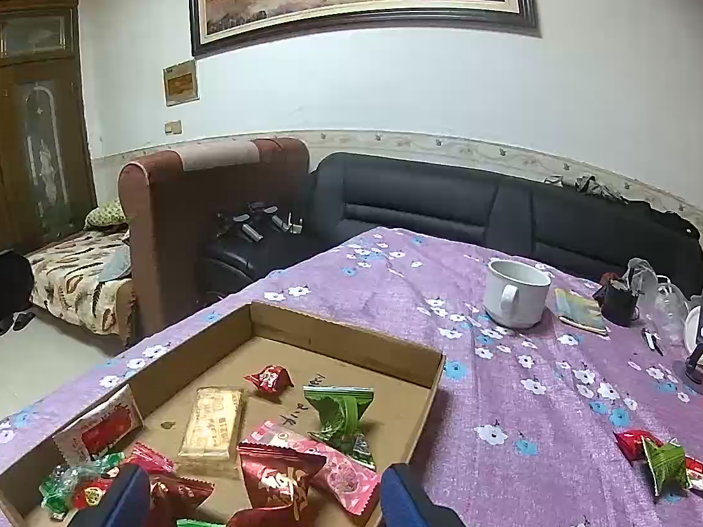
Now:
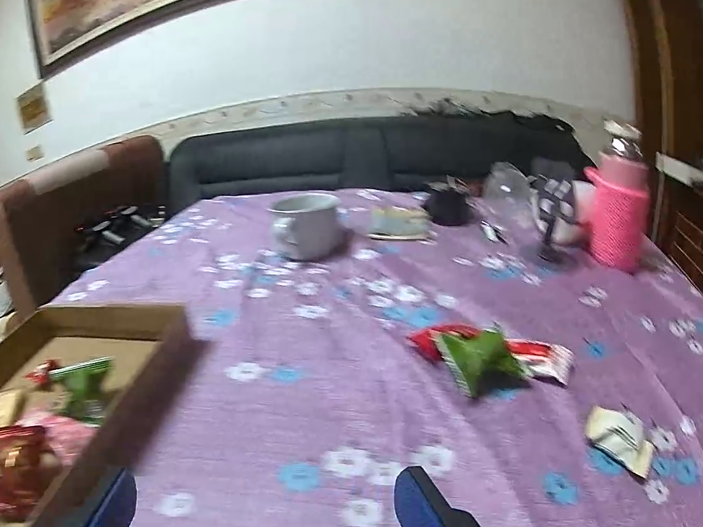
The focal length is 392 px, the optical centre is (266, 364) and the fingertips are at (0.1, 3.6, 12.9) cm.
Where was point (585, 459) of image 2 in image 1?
out of view
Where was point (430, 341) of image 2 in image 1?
[635, 444]
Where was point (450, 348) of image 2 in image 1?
[649, 453]
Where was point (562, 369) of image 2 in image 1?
out of view
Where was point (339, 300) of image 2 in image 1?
[556, 381]
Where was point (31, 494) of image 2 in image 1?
out of view
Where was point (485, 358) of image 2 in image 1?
[671, 467]
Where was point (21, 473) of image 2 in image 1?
[300, 509]
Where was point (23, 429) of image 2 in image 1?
[295, 454]
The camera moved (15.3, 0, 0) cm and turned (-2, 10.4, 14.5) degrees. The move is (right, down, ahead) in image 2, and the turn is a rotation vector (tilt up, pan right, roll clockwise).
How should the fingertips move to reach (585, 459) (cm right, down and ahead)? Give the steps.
In image 1: out of view, so can't triangulate
Estimated depth: about 17.7 cm
Right of the camera: about 19.8 cm
Down from the camera: about 5.9 cm
From the fingertips = (right, down, depth) - fingertips = (19.8, 5.9, 17.7) - (0.1, 3.6, 12.9) = (19.7, 2.3, 4.8) cm
Is that point where the fingertips would close? no
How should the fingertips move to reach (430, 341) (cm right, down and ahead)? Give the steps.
In image 1: (635, 444)
Lens distortion: too large to triangulate
Estimated depth: about 27.1 cm
Right of the camera: about 12.1 cm
Down from the camera: about -1.7 cm
From the fingertips = (right, down, depth) - fingertips = (12.1, -1.7, 27.1) - (0.1, 3.6, 12.9) = (12.0, -5.3, 14.2) cm
Is that point where the fingertips would close? no
